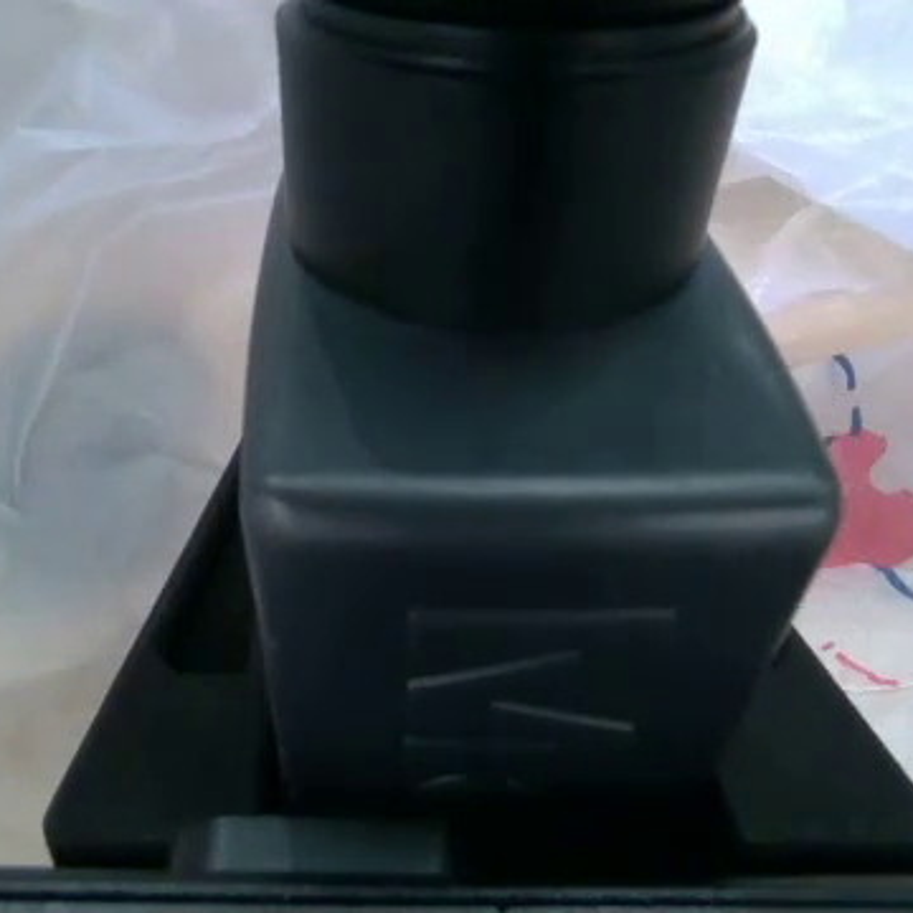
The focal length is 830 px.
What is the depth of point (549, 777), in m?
0.067
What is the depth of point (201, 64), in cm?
10.8
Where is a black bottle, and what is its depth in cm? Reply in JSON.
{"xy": [541, 483], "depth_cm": 5.0}
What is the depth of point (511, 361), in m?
0.057
